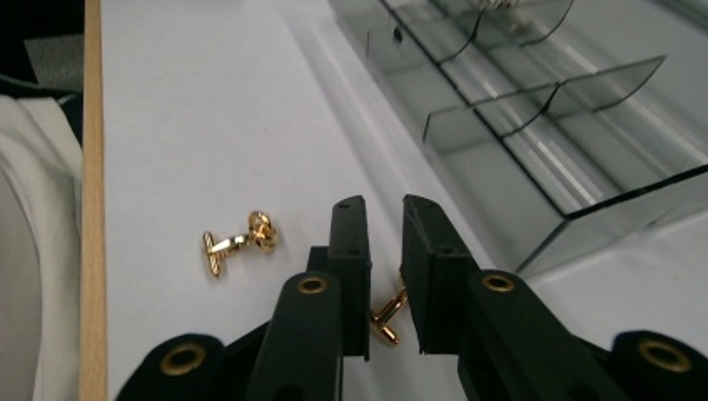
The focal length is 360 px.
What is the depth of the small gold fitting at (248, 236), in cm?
12.0
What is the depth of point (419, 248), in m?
0.078
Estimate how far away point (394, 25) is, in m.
0.137
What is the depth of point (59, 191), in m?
0.190
